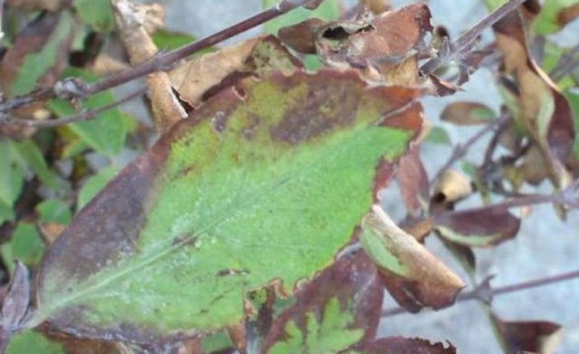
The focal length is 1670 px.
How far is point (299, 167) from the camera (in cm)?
24.1
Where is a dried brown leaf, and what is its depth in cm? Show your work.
Location: (536, 100)
Edge pixels: (504, 17), (569, 181)
Apparent size = √((569 − 504)² + (181 − 17)²) = 176 px
Actual size ≈ 3.6 cm
Distance from the camera = focal length × actual size / apparent size = 1670 × 3.6 / 176 = 34.2 cm
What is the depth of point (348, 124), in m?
0.237
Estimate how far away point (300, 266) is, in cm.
24.6
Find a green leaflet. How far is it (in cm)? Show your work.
Location: (223, 209)
Edge pixels: (31, 322), (411, 89)
Apparent size = √((411 − 31)² + (322 − 89)²) = 446 px
Actual size ≈ 6.6 cm
Distance from the camera = focal length × actual size / apparent size = 1670 × 6.6 / 446 = 24.7 cm
